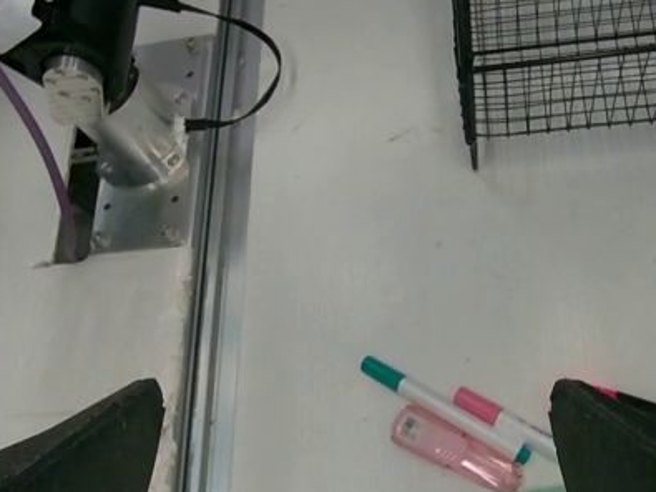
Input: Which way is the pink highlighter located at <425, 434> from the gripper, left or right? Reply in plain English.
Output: Right.
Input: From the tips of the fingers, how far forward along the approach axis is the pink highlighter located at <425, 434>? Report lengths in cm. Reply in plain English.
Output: 12.4 cm forward.
